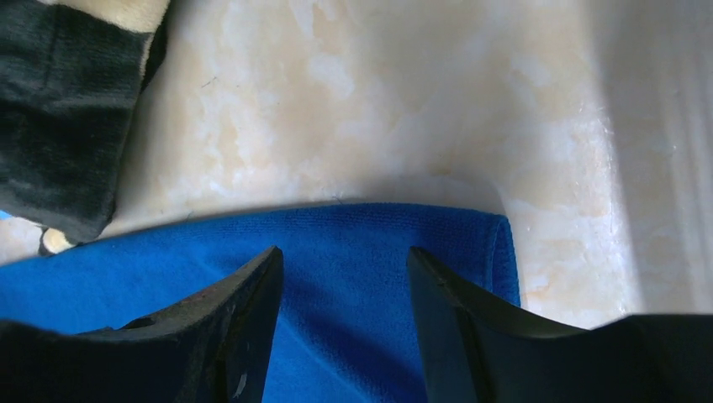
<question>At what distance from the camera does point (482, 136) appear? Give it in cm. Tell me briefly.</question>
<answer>Estimated at 14.2 cm.</answer>
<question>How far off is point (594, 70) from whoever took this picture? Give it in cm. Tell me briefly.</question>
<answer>Approximately 12.2 cm.</answer>
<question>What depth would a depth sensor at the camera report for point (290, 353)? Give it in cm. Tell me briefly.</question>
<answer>About 20.4 cm.</answer>
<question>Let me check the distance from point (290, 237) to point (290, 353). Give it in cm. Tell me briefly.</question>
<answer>Straight line: 7.0 cm.</answer>
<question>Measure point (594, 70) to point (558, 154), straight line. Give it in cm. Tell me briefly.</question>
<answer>~3.0 cm</answer>
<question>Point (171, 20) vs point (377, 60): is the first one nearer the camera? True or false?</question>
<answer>False</answer>
